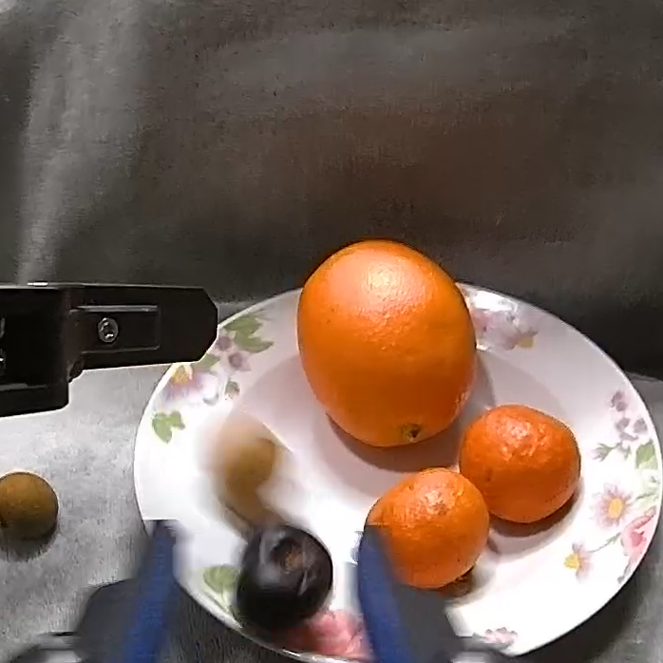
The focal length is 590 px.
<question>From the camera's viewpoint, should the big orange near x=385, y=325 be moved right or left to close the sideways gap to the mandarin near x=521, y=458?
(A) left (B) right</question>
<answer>B</answer>
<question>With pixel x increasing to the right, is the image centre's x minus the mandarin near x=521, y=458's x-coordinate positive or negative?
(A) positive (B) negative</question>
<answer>B</answer>
